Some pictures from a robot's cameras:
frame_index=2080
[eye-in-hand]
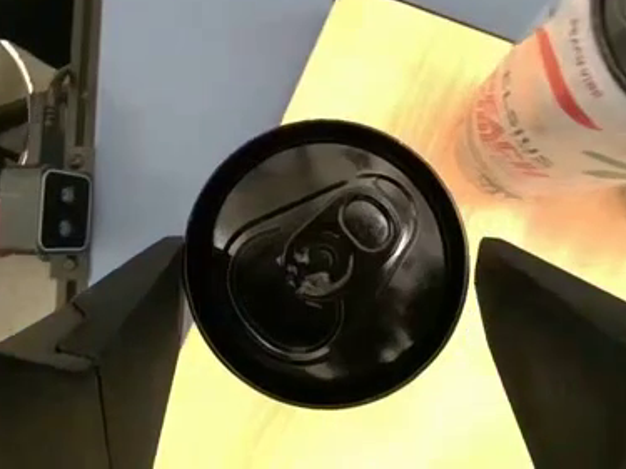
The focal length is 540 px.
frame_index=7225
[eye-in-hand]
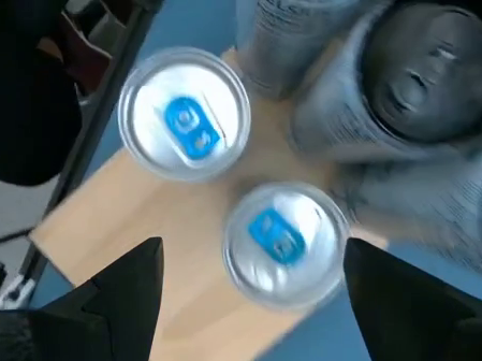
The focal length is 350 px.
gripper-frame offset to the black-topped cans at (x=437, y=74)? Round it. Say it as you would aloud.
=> right by six centimetres; up by five centimetres; forward by two centimetres
